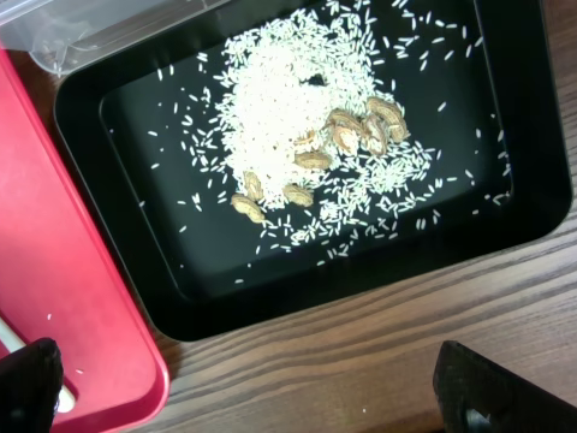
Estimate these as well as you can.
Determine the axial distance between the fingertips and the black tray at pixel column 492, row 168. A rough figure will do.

17 centimeters

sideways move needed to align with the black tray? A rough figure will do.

right: 16 centimeters

